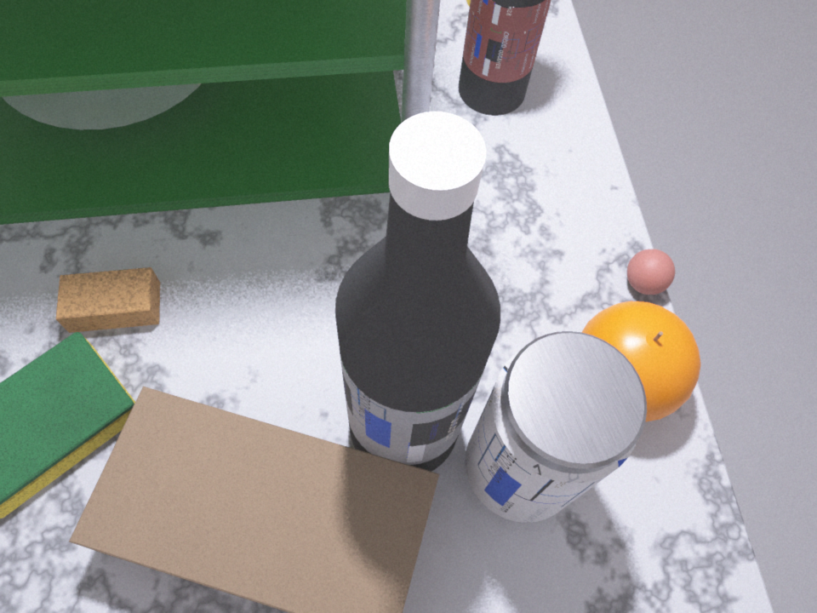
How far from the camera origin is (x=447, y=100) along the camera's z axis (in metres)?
0.618

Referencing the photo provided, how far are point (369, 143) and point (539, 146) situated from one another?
0.144 m

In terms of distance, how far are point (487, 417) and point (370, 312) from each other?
120 millimetres

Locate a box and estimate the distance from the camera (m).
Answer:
[108,300], 0.495 m

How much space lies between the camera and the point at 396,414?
346 mm

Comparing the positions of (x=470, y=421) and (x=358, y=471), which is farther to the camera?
(x=470, y=421)

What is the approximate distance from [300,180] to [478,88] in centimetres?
16.8

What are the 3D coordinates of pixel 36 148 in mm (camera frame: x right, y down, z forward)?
(-296, -125, 563)

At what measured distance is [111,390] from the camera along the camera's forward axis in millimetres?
467

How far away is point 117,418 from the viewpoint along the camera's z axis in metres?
0.463

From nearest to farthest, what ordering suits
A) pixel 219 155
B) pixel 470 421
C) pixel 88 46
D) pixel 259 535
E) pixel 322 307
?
pixel 259 535 → pixel 88 46 → pixel 470 421 → pixel 322 307 → pixel 219 155

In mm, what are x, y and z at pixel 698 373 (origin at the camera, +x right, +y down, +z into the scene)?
(187, 43, 456)

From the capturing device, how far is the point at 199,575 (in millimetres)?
396

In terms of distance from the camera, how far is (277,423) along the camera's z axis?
487 millimetres

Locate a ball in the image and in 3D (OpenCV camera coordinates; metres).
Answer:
(650, 272), at (0.176, -0.025, 0.515)

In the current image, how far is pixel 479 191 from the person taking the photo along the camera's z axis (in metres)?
0.577

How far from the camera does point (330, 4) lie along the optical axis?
45.7cm

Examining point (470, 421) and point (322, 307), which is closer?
point (470, 421)

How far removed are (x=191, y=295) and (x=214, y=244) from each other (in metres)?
0.045
